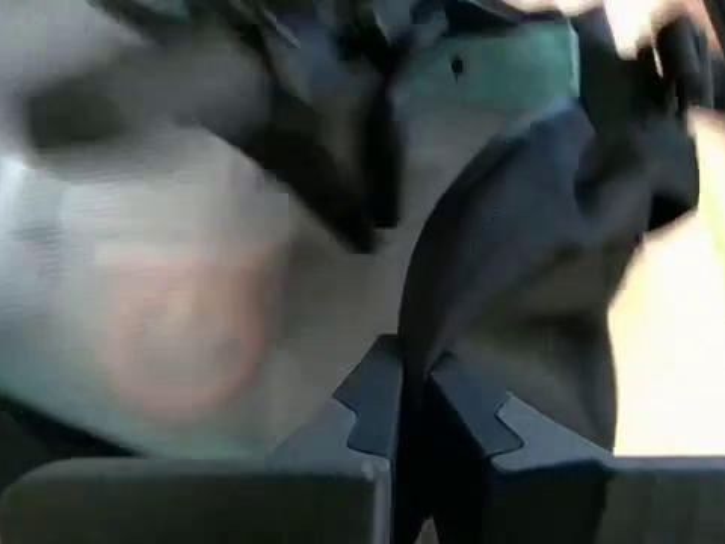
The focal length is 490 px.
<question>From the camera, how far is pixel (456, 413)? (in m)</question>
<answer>Approx. 0.070m</answer>
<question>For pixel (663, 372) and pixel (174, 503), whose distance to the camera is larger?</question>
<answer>Pixel (663, 372)</answer>
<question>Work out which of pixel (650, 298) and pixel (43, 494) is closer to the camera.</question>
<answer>Pixel (43, 494)</answer>
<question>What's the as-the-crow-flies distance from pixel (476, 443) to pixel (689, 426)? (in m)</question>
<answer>Approx. 0.263m</answer>
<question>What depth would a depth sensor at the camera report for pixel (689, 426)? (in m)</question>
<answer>Approx. 0.260m</answer>
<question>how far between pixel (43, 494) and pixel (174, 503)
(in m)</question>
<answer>Approx. 0.009m</answer>
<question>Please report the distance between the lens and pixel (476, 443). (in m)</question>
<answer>Approx. 0.062m</answer>
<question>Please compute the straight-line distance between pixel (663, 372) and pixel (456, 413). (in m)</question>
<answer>Approx. 0.254m</answer>
